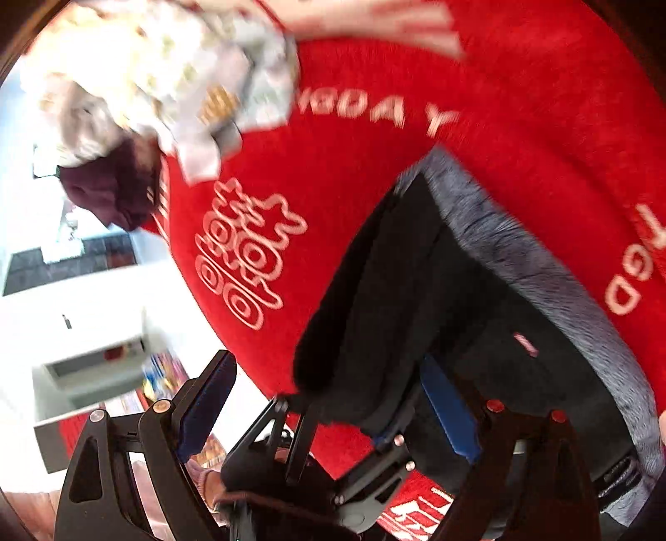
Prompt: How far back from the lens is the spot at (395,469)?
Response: about 0.148 m

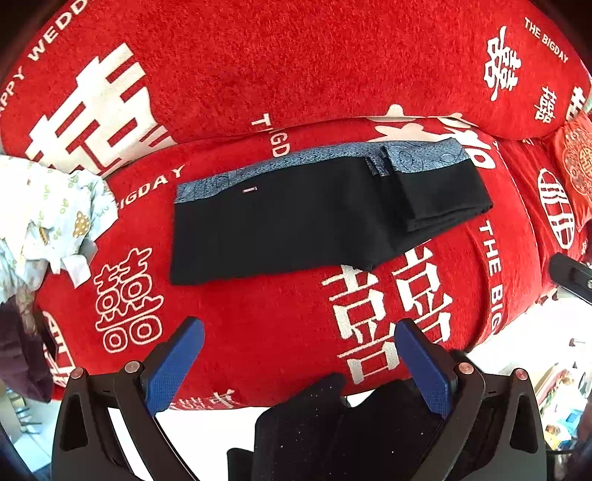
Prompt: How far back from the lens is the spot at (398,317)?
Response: about 0.312 m

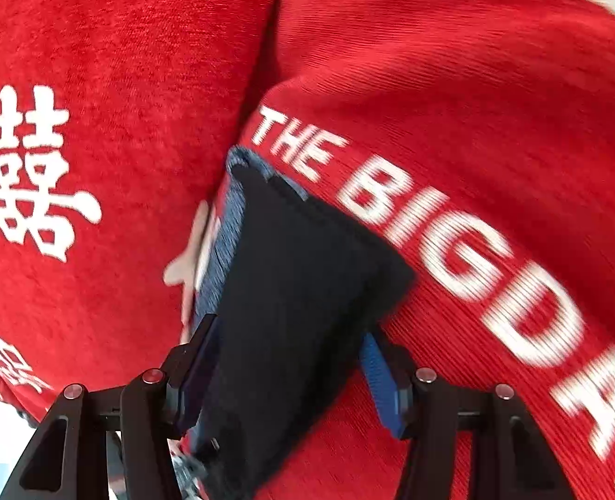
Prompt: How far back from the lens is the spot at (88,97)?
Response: about 0.157 m

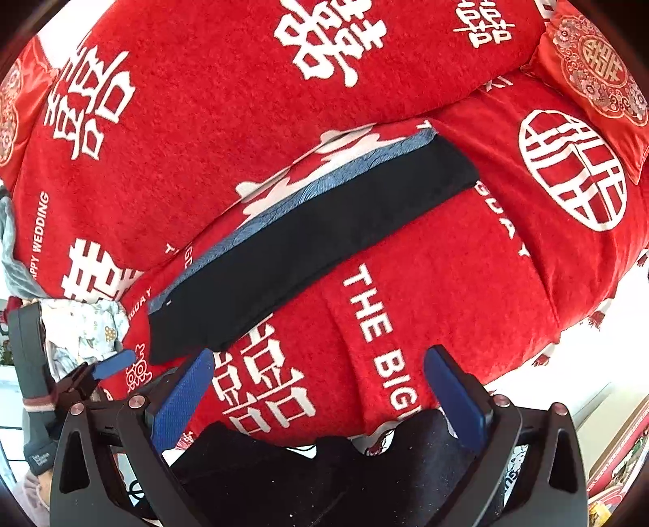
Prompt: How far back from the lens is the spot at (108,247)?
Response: about 0.488 m

